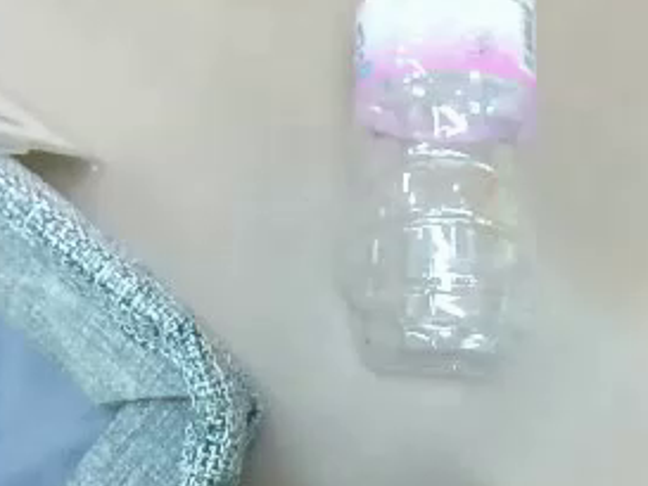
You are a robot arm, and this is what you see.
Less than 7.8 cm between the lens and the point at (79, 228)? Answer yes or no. No
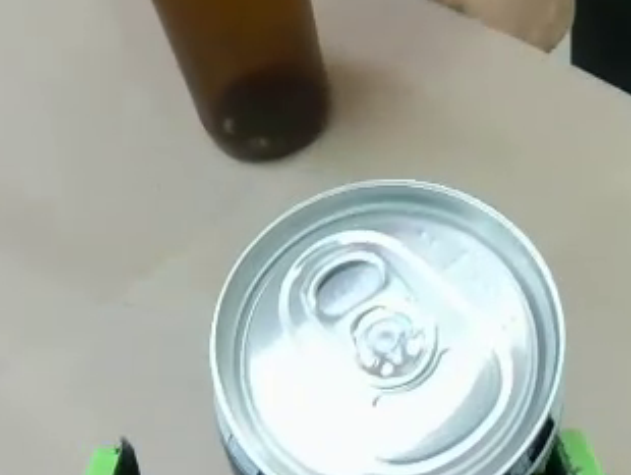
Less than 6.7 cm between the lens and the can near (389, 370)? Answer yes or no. No
